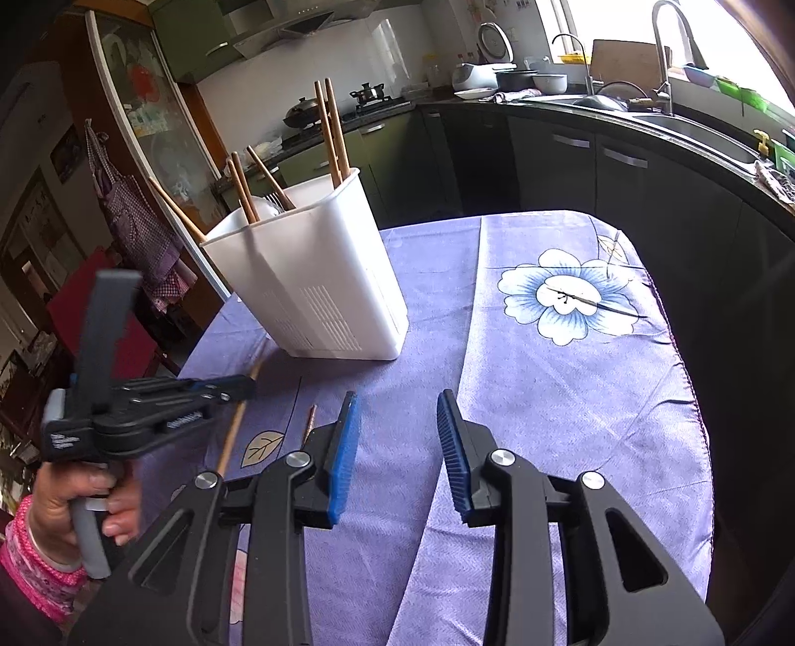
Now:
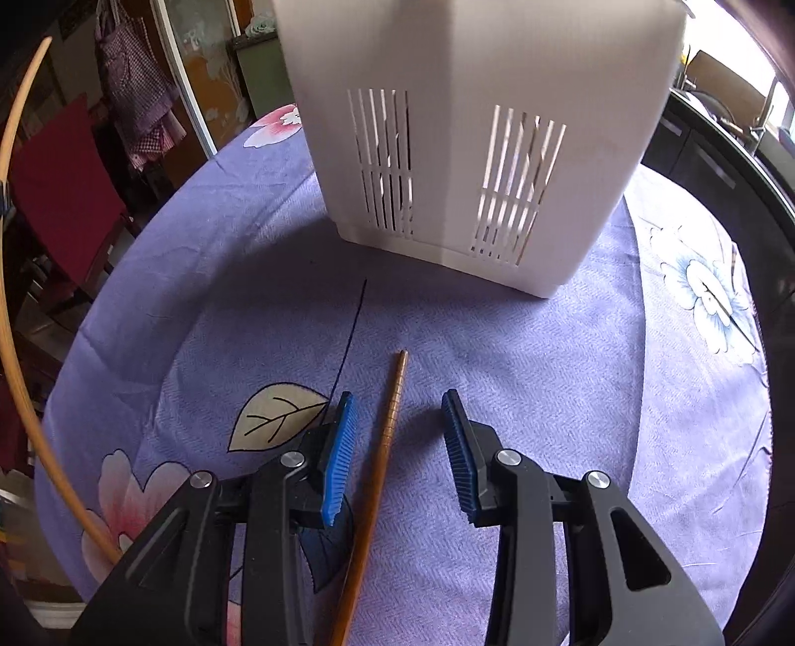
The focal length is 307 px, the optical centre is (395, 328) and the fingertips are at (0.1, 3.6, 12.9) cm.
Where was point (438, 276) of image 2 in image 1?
[336, 364]
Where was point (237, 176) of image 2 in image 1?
[236, 325]
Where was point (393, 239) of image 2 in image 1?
[310, 351]
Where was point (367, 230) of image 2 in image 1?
[298, 350]
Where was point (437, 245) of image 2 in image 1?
[327, 350]
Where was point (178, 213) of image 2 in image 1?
[204, 354]
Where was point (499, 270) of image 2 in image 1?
[359, 353]
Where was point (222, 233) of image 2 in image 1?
[233, 363]
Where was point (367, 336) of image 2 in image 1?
[301, 402]
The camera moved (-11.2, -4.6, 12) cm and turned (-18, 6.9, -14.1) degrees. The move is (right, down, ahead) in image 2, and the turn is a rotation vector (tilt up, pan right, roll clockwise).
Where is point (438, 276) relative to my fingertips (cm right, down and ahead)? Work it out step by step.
Match in image 1: (336, 364)
Lens distortion: small
Without the rotation = (336, 364) rotated by (18, -6.9, 14.1) degrees = (300, 246)
Disparity in x = 300 − 438 = -138 px
Pixels from centre = 300 − 395 = -95 px
Depth = (focal length × move right − pixels from centre × move ahead) / disparity = (307 × (-11.2) − (-95) × 12) / (-138) = (-3438.4 − (-1140)) / (-138) = -2298.4 / (-138) = 16.7 cm
Right of the camera = (x − centre x) × depth / focal length = (438 − 395) × 16.7 / 307 = 2.3 cm
Down from the camera = (y − centre y) × depth / focal length = (276 − 328) × 16.7 / 307 = -2.8 cm
Offset = (right, down, depth) − fingertips = (2.3, -2.8, 16.7) − (0.1, 3.6, 12.9) = (2.2, -6.4, 3.8) cm
Would closing now pinch that exact spot? no
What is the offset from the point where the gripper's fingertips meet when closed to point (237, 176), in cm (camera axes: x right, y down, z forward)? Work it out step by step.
Match in image 1: (236, 325)
Lens distortion: too large to triangulate
Depth ≈ 23.2 cm
Right of the camera ≈ -14.6 cm
Down from the camera ≈ -14.1 cm
Offset = (right, down, depth) − fingertips = (-14.6, -14.1, 23.2) − (0.1, 3.6, 12.9) = (-14.7, -17.7, 10.3) cm
Would closing now pinch that exact spot? no
